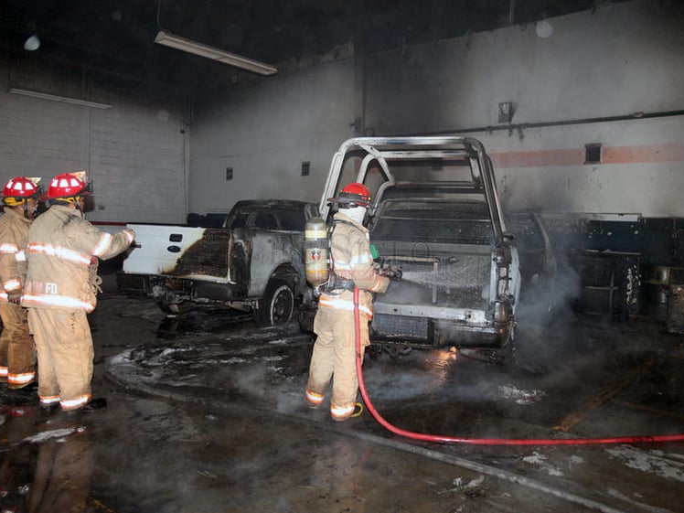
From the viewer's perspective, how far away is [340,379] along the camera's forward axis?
397 centimetres

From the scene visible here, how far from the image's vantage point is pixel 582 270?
28.6 ft

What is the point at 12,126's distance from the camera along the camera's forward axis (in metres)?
13.0

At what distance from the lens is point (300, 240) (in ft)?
24.8

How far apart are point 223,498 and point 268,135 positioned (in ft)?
43.0

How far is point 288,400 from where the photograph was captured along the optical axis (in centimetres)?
445

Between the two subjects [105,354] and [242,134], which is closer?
[105,354]

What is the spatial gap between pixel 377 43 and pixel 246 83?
4.63 meters

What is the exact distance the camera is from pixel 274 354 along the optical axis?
595cm

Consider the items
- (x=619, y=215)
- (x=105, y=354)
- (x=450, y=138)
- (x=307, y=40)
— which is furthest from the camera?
(x=307, y=40)

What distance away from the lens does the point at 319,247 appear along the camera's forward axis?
3.96 meters

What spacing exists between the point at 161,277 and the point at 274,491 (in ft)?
14.2

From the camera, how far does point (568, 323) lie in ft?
27.0

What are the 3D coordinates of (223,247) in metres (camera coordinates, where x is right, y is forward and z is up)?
(-1.37, 6.27, 0.11)

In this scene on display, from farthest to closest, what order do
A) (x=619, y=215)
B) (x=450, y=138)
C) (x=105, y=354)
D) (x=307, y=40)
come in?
(x=307, y=40) > (x=619, y=215) > (x=105, y=354) > (x=450, y=138)

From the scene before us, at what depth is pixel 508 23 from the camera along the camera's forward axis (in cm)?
1082

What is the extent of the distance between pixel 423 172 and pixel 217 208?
23.1 feet

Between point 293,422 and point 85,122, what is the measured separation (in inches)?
519

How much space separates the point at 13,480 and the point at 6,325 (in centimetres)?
201

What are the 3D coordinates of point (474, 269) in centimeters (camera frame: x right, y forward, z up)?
(133, 539, -13)

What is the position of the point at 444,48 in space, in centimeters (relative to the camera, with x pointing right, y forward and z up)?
(224, 1168, 451)

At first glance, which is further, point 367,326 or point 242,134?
point 242,134
